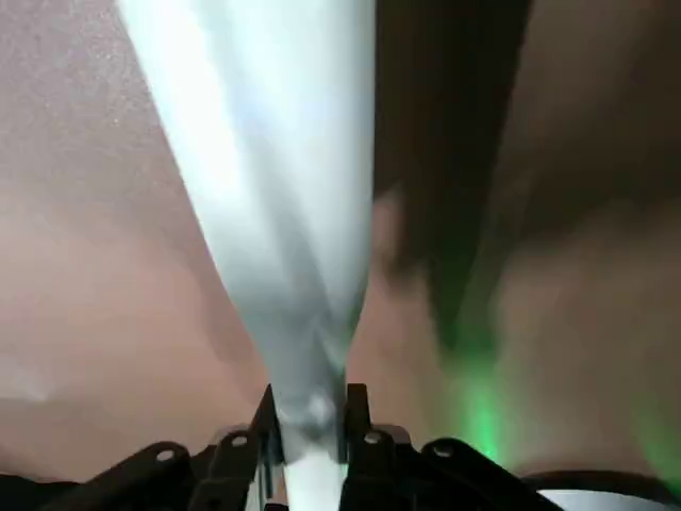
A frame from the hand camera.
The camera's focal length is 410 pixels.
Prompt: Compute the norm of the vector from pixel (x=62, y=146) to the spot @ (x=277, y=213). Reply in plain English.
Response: Straight line: 110mm.

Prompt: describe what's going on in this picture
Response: a black gripper at the bottom of the view is closed around a pale, smooth object that spreads out toward the top. behind it is a blurry brownish-pink surface with dark shadows and a green glow on the right.

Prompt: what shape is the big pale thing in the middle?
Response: it's wide at the top and tapers to a narrow neck near the bottom.

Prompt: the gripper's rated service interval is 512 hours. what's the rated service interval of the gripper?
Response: the gripper's rated service interval is 512 hours.

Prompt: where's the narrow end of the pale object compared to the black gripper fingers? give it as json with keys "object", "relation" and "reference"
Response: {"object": "narrow end of the pale object", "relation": "between", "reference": "black gripper fingers"}

